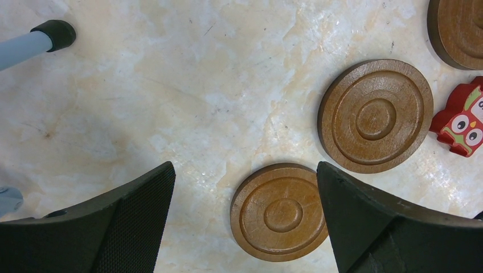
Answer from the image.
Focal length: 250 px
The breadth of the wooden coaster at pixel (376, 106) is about 11 cm.
